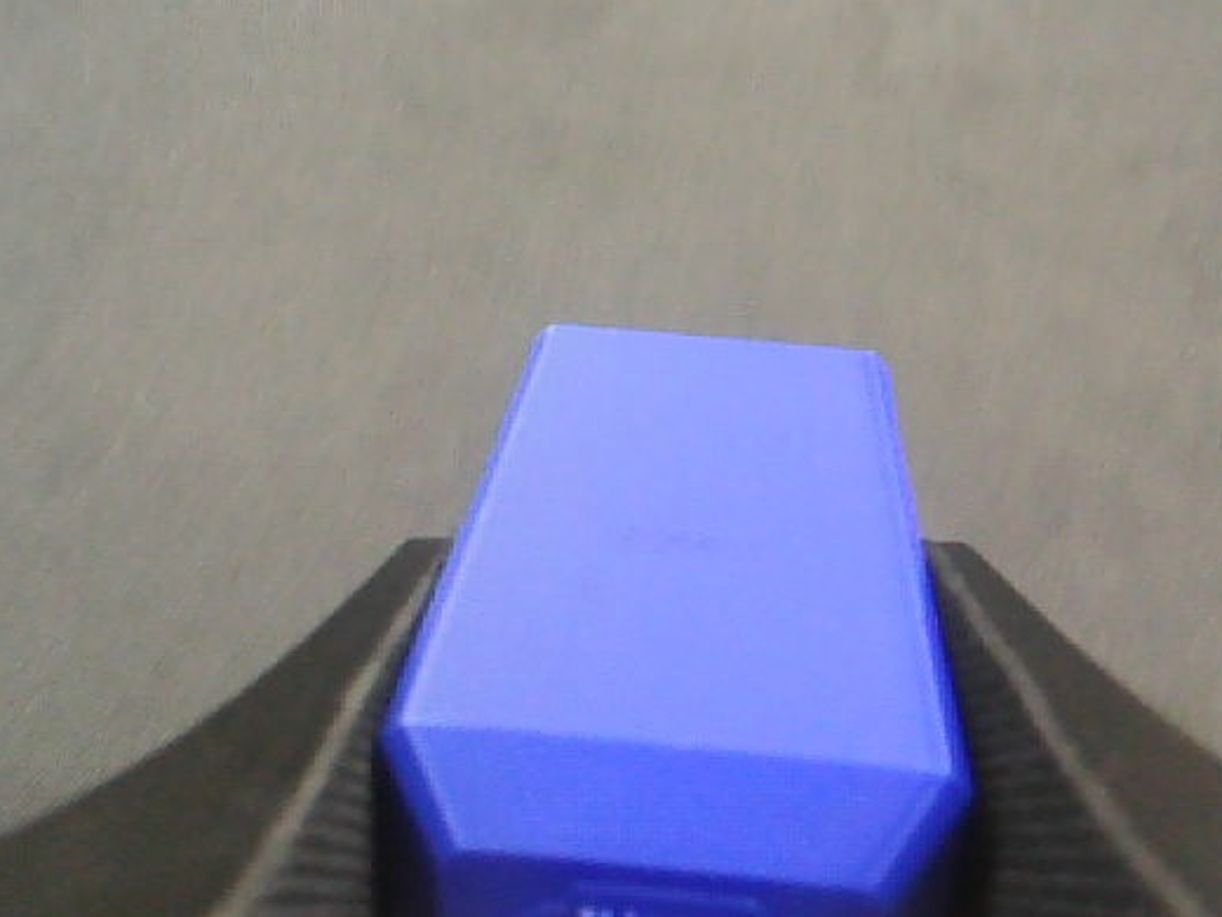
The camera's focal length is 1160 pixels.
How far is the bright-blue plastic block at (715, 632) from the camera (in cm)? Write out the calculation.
Real size ≈ 4.4 cm
Edge pixels: (419, 632), (938, 632)
Size in pixels = 938 - 419 = 519 px
Depth = focal length × real size / size in pixels = 1160 × 4.4 / 519 = 9.8 cm
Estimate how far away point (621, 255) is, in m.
0.353
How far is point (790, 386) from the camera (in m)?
0.141
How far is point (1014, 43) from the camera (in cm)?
39.9
